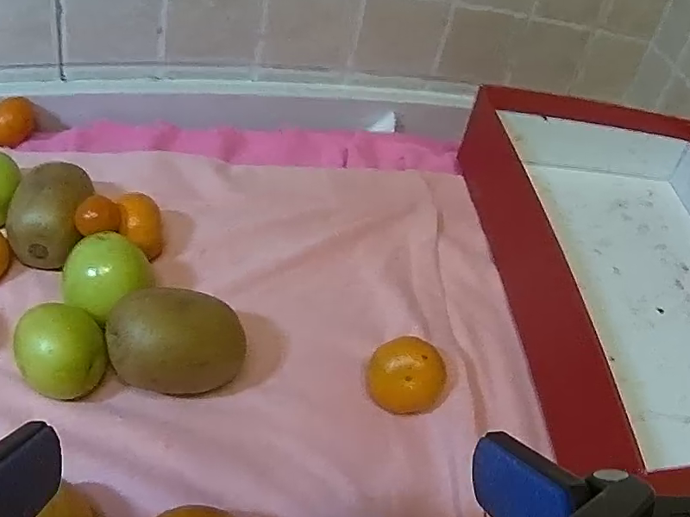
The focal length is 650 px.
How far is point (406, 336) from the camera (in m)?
0.330
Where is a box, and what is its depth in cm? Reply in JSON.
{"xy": [686, 359], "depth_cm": 36.7}
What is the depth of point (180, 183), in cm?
42.1
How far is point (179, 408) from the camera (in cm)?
31.5
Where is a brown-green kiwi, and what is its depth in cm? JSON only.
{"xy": [40, 227], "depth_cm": 34.5}
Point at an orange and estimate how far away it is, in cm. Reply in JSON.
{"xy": [404, 367], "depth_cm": 31.9}
